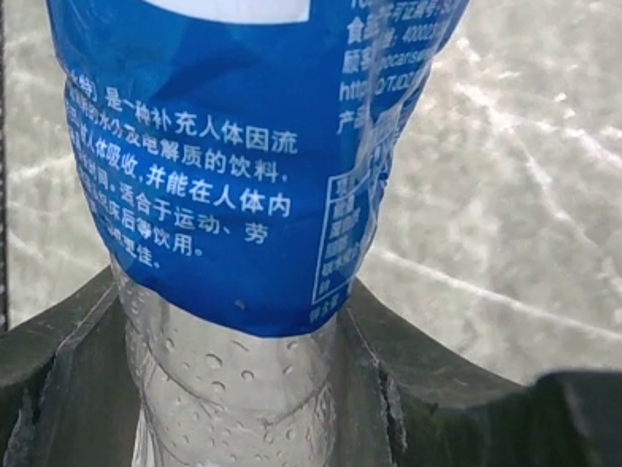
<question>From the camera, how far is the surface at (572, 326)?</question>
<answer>In this image, the depth of the surface at (572, 326) is roughly 38.5cm.</answer>
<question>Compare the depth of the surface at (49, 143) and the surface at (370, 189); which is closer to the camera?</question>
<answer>In the comparison between the surface at (49, 143) and the surface at (370, 189), the closer to the camera is the surface at (370, 189).</answer>
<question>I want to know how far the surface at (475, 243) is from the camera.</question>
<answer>The z-distance from the camera to the surface at (475, 243) is 38.7cm.</answer>
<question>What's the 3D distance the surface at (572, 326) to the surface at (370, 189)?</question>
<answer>The direct distance between the surface at (572, 326) and the surface at (370, 189) works out to 34.9cm.</answer>
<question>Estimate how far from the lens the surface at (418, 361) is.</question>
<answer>In camera coordinates, the surface at (418, 361) has a depth of 8.5cm.</answer>
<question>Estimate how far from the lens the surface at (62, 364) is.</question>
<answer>The depth of the surface at (62, 364) is 8.5cm.</answer>
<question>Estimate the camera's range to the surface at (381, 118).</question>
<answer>The range from the camera to the surface at (381, 118) is 6.8cm.</answer>
